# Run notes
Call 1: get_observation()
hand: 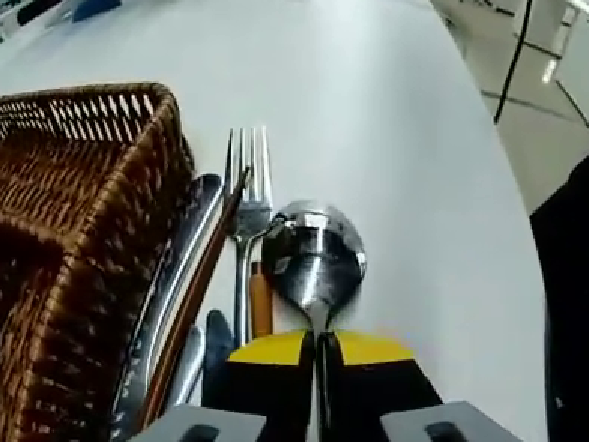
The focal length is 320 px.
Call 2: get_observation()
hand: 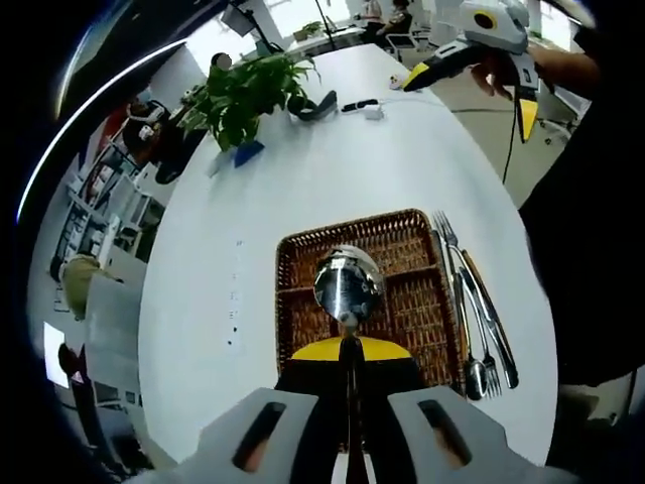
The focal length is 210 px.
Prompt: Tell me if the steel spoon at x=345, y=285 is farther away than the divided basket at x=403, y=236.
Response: no

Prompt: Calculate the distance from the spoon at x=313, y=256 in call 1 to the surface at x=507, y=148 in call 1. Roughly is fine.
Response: Close to 157 cm.

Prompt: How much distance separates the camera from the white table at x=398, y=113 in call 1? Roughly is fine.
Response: About 21 cm from the camera.

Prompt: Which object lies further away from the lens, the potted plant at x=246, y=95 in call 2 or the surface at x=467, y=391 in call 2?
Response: I'd go with the potted plant at x=246, y=95 in call 2.

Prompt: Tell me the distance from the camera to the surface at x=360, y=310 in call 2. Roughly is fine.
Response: It's roughly 13 cm from the lens.

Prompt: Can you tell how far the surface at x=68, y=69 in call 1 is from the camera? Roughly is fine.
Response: The surface at x=68, y=69 in call 1 sits about 29 cm away.

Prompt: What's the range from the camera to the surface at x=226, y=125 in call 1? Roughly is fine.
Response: 20 cm from the camera.

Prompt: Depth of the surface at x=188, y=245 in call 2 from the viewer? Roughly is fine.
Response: The depth is 53 cm.

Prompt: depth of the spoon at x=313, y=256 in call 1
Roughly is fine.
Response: 13 cm or so.

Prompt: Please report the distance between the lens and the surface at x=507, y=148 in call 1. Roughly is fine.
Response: About 126 cm from the camera.

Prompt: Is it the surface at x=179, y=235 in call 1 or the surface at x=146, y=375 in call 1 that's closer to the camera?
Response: Looks like the surface at x=146, y=375 in call 1.

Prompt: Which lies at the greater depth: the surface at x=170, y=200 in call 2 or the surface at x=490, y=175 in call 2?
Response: The surface at x=170, y=200 in call 2 is further.

